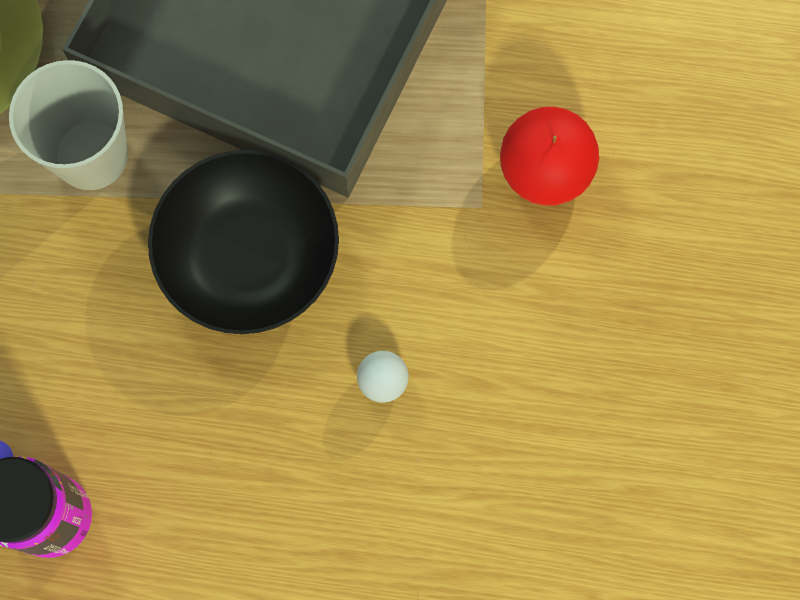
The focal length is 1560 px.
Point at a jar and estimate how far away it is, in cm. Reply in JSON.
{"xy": [41, 508], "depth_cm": 106.6}
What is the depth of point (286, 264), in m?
1.235
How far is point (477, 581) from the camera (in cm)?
118.4
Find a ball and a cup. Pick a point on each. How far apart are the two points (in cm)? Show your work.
Ball: pixel (382, 376), depth: about 118.0 cm
Cup: pixel (71, 123), depth: about 125.6 cm
Gap across the image: about 32.1 cm
Depth gap = 125.6 - 118.0 = 7.6 cm
Total distance = sqrt(gap across the image^2 + depth gap^2) = sqrt(32.1^2 + 7.6^2) = 33.0 cm
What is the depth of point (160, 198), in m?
1.209
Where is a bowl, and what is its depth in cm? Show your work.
Location: (243, 242)
Edges: (148, 242), (338, 242)
Apparent size = 338 - 148 = 190 px
Actual size: about 14.7 cm
Depth = focal length * actual size / apparent size = 1560 * 14.7 / 190 = 120.7 cm
